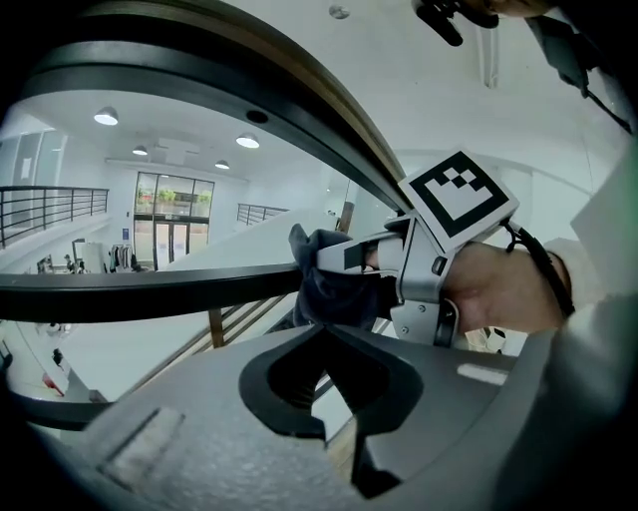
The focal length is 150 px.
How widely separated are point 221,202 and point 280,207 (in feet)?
12.95

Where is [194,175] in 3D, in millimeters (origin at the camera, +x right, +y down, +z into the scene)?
(-5416, -3277, 4813)

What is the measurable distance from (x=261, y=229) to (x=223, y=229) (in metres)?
6.35

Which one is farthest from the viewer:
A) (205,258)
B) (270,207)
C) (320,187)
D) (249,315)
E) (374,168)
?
(270,207)

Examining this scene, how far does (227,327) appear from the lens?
5.046 ft

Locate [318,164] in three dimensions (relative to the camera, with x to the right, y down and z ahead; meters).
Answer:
(-0.112, -2.077, 3.242)

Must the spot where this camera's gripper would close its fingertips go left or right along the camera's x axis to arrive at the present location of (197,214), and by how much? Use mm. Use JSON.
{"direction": "left", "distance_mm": 5622}

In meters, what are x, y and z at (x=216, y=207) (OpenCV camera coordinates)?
(-4.883, -2.096, 5.940)

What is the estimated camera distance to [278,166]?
4224 millimetres

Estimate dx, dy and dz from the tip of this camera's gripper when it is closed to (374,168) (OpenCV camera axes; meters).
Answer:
(0.073, -0.187, 0.104)

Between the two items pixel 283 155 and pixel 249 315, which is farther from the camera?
pixel 283 155

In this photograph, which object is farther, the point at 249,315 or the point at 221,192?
the point at 221,192

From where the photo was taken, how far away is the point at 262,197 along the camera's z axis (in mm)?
5099

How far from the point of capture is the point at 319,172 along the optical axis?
10.622 ft

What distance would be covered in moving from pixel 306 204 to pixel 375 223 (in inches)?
80.31

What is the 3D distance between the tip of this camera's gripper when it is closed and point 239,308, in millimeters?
1931

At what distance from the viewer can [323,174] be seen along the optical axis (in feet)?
10.59

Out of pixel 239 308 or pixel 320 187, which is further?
pixel 320 187

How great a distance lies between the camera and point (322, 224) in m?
2.30

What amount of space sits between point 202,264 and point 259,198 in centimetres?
469.2

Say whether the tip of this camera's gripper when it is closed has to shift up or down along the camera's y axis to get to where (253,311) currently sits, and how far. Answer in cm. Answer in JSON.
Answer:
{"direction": "down", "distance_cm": 71.6}

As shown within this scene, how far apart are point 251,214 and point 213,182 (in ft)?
8.84

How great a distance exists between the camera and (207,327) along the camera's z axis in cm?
138.2

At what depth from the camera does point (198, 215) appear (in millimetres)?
5559

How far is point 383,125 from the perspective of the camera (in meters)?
1.87

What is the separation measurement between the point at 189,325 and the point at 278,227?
1545mm

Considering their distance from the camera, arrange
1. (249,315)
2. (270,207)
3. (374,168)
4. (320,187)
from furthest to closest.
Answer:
(270,207) > (320,187) > (249,315) > (374,168)
